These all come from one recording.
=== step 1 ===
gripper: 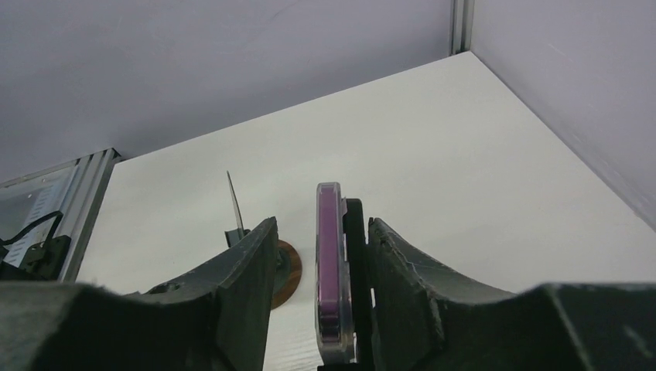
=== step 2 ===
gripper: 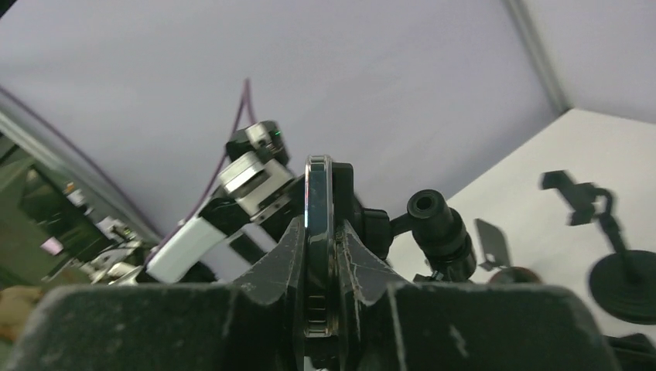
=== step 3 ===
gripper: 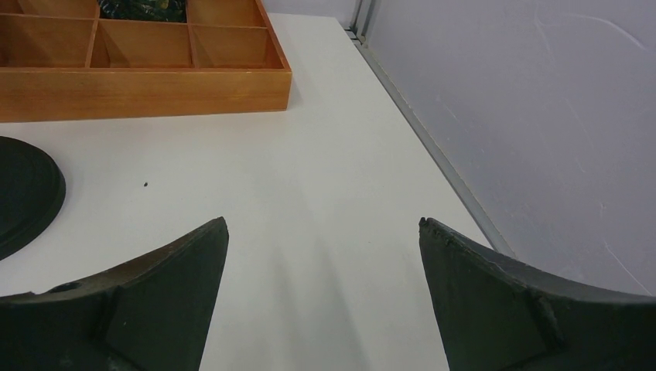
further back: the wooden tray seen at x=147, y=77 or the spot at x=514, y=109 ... The spot at x=514, y=109.
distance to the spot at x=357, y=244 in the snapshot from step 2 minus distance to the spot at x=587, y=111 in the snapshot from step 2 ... -66.6 cm.
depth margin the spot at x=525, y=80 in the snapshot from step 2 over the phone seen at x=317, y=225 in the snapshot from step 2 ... 70.0 cm.
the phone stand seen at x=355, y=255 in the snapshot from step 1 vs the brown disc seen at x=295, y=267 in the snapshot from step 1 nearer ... The phone stand.
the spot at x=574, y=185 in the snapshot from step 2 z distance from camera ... 39.2 cm.
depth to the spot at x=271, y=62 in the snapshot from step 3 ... 37.5 cm.
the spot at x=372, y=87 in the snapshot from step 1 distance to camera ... 59.7 cm.
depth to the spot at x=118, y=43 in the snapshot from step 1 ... 53.8 cm.
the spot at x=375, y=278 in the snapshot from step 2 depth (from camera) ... 8.1 cm.
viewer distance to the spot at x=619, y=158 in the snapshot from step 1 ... 36.9 cm.
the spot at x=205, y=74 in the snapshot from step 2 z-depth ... 73.4 cm.
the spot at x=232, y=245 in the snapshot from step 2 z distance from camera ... 34.0 cm.
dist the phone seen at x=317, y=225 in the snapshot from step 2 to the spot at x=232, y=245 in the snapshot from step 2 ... 23.7 cm.
